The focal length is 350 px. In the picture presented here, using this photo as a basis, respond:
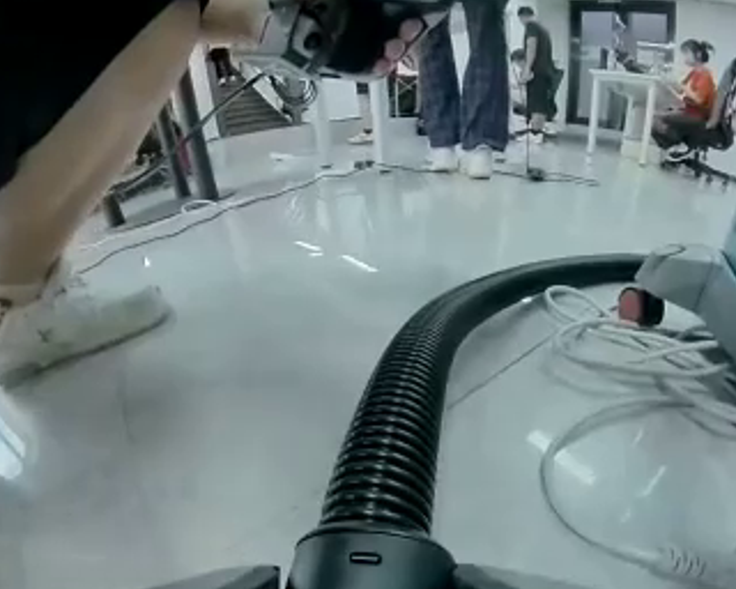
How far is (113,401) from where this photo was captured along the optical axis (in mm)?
299

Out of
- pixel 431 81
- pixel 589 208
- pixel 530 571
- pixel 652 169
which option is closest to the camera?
pixel 530 571

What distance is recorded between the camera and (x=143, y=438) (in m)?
0.251

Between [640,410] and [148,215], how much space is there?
1696mm

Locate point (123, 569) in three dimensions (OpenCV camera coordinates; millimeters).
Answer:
(-160, 163, 145)

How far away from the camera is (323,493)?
0.648ft

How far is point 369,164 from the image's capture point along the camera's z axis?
4.802 ft

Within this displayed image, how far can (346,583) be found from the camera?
76 millimetres

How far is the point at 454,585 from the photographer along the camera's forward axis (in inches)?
3.16

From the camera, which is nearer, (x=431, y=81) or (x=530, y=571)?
(x=530, y=571)

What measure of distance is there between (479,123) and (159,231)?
3.623 ft

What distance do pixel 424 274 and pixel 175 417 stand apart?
0.370 m

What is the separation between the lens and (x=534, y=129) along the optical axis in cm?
454.5

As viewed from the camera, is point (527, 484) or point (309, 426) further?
point (309, 426)

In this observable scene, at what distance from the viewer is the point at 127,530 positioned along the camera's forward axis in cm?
17.1

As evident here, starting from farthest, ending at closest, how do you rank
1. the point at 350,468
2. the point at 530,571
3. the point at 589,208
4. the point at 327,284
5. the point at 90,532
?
the point at 589,208 → the point at 327,284 → the point at 90,532 → the point at 530,571 → the point at 350,468

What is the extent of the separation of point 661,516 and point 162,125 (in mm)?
1984

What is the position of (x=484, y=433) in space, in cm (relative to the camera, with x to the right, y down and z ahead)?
(8.7, 9.9, 23.4)

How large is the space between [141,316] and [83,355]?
10.1cm

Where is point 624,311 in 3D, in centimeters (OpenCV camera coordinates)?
(29.1, 0.5, 35.1)

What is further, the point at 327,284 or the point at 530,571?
the point at 327,284

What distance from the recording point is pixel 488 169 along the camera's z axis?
1.274 meters

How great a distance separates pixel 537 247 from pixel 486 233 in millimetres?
104
